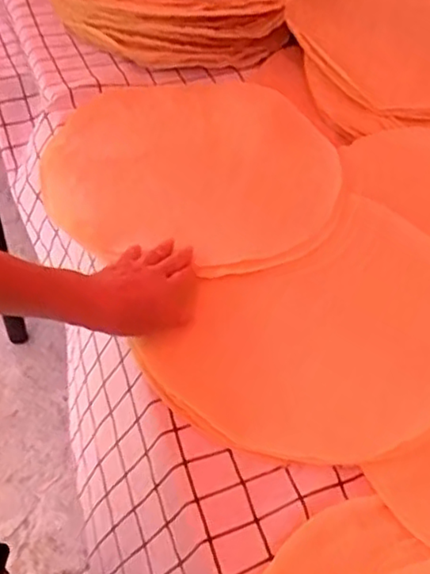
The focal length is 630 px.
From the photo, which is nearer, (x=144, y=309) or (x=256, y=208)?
(x=144, y=309)

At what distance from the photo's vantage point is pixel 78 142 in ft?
2.72

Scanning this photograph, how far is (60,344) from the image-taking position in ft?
5.00

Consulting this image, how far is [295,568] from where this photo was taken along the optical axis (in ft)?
1.59

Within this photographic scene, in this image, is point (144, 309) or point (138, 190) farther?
point (138, 190)

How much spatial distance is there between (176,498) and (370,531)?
0.536 feet

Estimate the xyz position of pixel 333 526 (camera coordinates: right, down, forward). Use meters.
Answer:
(0.097, 0.195, 0.507)

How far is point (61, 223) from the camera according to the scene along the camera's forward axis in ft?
2.39

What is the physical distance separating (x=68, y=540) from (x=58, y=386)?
0.36 m

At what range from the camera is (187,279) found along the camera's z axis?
639mm

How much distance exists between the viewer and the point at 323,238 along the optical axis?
73.7 centimetres

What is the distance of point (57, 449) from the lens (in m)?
1.40

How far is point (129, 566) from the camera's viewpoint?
570mm

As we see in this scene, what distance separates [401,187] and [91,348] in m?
0.46

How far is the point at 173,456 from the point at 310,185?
39.0 centimetres

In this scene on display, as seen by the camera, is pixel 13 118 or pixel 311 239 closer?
pixel 311 239

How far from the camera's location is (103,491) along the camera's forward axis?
24.79 inches

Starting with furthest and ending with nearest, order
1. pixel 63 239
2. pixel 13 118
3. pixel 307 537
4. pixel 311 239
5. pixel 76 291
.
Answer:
pixel 13 118
pixel 63 239
pixel 311 239
pixel 76 291
pixel 307 537

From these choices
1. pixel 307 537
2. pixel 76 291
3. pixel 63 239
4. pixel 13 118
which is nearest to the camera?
pixel 307 537

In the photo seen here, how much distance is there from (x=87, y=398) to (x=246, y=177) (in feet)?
1.10

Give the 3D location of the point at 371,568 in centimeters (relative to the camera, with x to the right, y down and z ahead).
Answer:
(12.1, 21.9, 48.2)

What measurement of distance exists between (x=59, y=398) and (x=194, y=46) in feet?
2.85

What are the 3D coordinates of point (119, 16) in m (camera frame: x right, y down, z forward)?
(-0.134, -0.380, 0.912)
